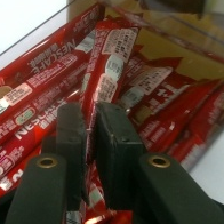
point (62,141)-point (15,125) closer to camera = point (62,141)
point (113,180) distance to camera (cm) = 7.8
depth at point (214,146) (cm) = 22.0
nearer to lens (point (211,78) / point (160,12)) = point (160,12)
measured depth of point (196,157) (cm) = 14.4
point-to-point distance point (62,141)–point (15,125) (cm) = 7.6
